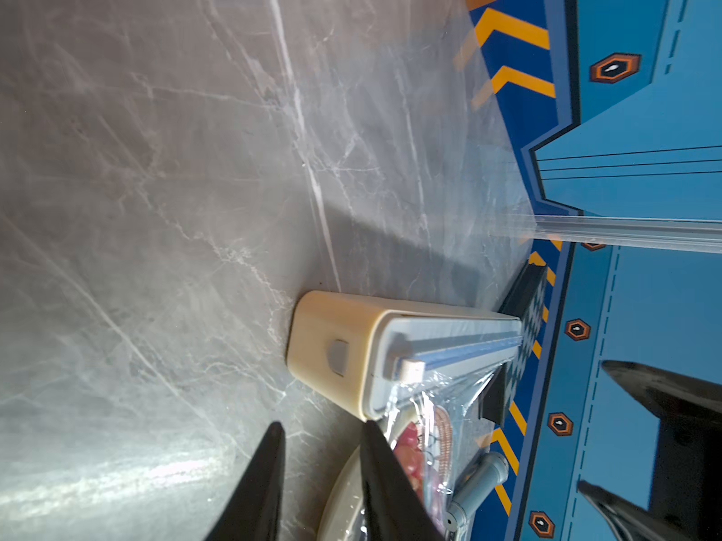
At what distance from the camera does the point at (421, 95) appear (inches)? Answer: 10.4in
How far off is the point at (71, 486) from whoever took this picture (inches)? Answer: 4.0in
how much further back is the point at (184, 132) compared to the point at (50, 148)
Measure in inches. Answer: 1.2in
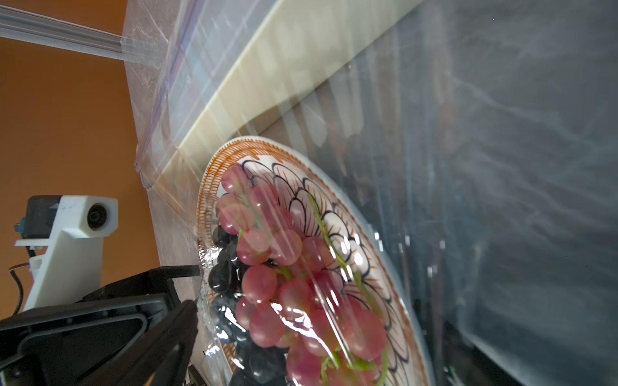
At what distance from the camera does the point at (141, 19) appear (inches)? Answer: 15.3in
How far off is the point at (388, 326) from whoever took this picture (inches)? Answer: 3.4in
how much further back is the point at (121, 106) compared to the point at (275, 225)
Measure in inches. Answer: 18.2in
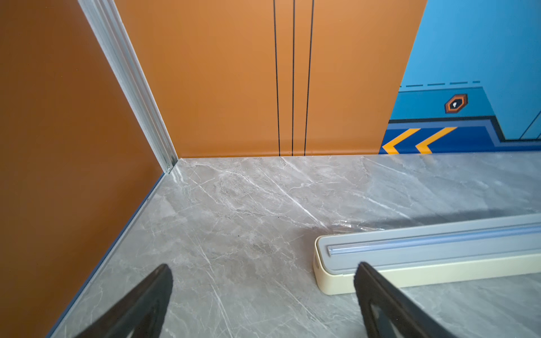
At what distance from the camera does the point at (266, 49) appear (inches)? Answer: 15.9in
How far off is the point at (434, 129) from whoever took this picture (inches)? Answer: 18.9in
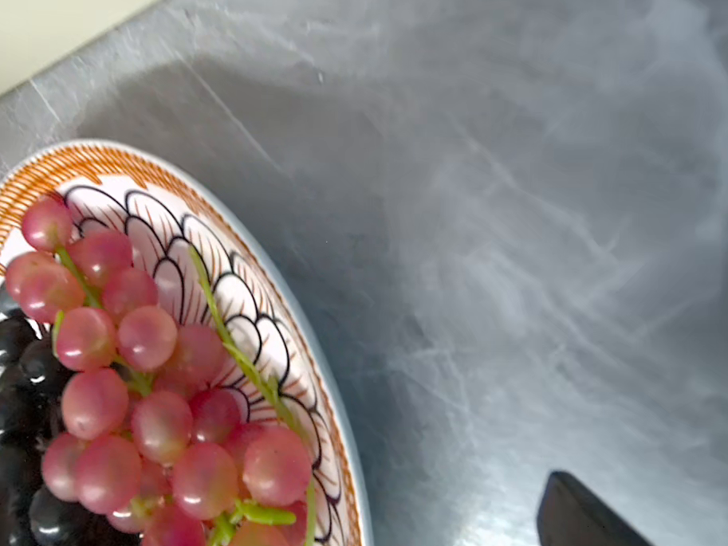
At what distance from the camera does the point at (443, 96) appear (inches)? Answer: 6.0in
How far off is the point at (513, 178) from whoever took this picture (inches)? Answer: 5.8in
